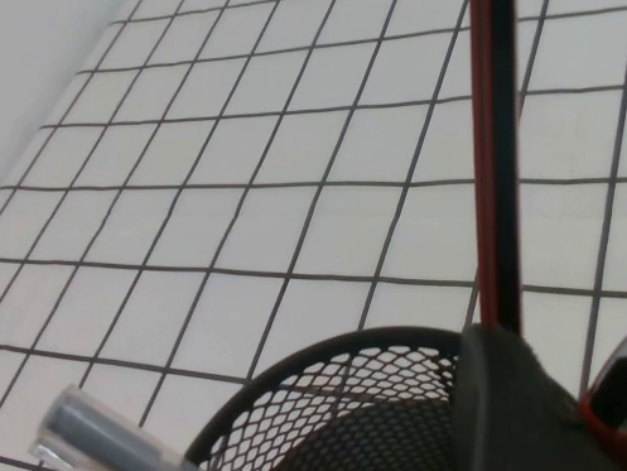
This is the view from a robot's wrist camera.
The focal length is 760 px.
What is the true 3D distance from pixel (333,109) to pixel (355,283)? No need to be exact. 103 millimeters
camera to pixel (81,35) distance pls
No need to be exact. 476 millimeters
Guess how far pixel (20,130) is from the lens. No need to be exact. 440 millimeters
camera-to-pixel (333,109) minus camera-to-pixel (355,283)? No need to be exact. 66 millimeters
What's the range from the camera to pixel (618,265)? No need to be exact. 253 millimeters
